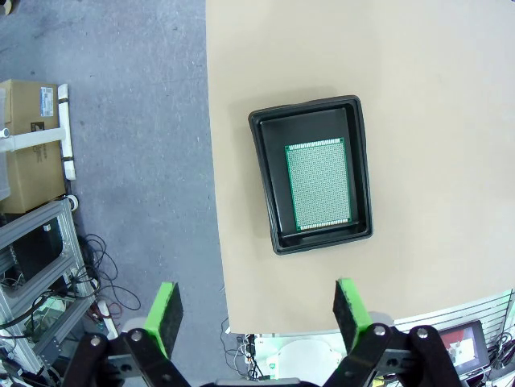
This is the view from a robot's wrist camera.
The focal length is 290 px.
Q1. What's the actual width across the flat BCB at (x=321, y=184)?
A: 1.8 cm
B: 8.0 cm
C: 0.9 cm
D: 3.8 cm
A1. B: 8.0 cm

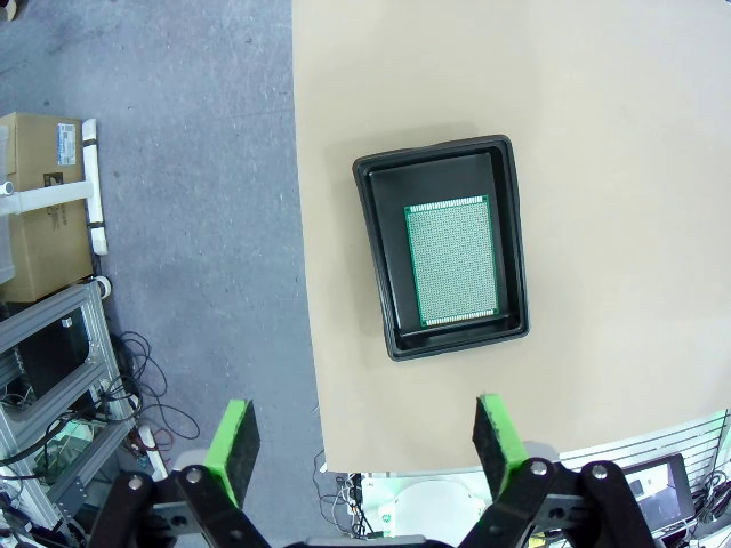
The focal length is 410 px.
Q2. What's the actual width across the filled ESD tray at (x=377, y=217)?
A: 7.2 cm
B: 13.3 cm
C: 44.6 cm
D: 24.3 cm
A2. B: 13.3 cm

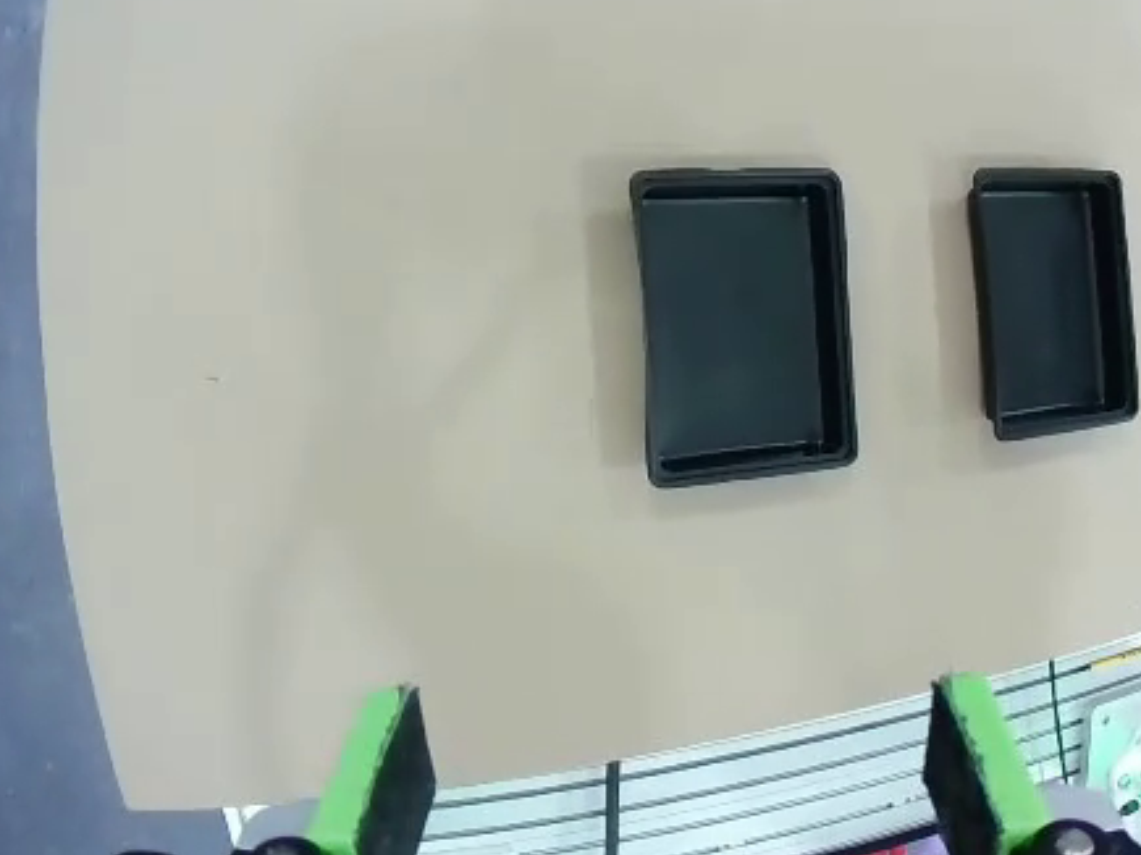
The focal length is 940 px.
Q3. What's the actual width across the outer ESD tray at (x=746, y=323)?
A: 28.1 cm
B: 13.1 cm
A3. B: 13.1 cm

